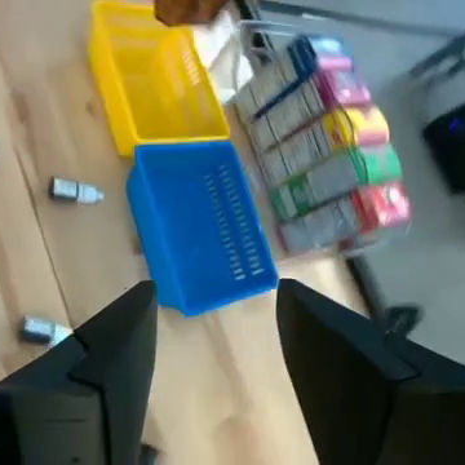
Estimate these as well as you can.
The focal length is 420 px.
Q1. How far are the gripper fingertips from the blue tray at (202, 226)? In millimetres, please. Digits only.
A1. 333

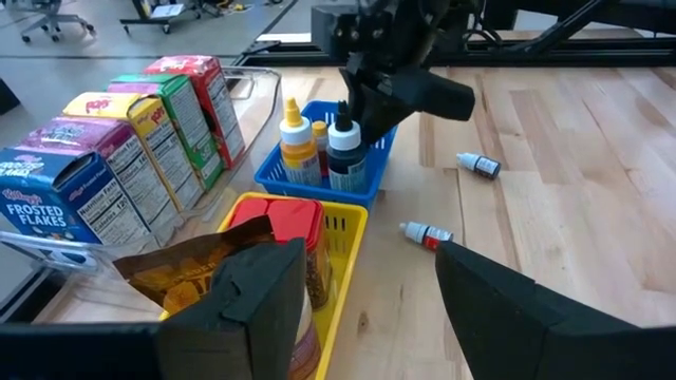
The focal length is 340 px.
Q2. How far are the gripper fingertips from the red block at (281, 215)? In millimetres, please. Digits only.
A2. 138

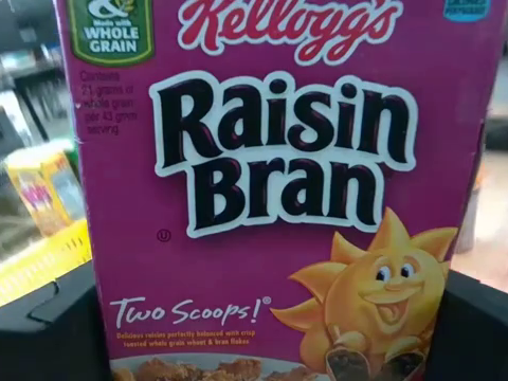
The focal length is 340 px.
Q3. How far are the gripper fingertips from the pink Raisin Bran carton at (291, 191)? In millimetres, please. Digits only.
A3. 52

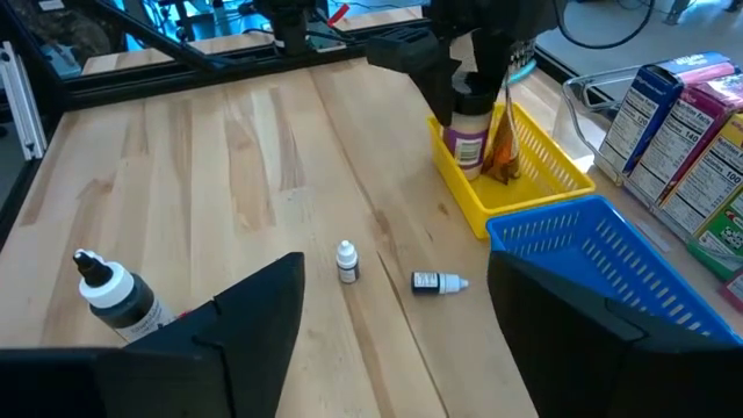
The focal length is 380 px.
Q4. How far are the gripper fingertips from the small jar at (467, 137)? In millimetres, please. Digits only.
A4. 292

